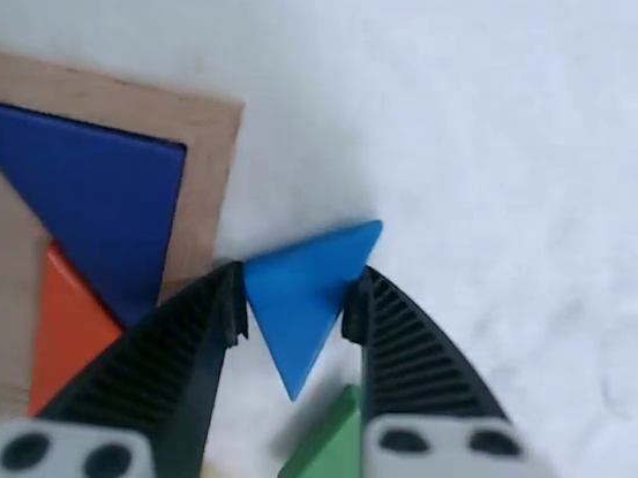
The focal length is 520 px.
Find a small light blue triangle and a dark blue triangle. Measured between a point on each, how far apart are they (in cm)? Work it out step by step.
Small light blue triangle: pixel (304, 288), depth ≈ 11.2 cm
Dark blue triangle: pixel (85, 184), depth ≈ 10.1 cm
Offset in the image plane ≈ 4.8 cm
Depth offset = 11.2 - 10.1 = 1.1 cm
Distance = √(offset in the image plane² + depth offset²) = √(4.8² + 1.1²) = 4.9 cm
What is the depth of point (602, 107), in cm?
10.2
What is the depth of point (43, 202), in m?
0.103
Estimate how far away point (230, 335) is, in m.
0.113
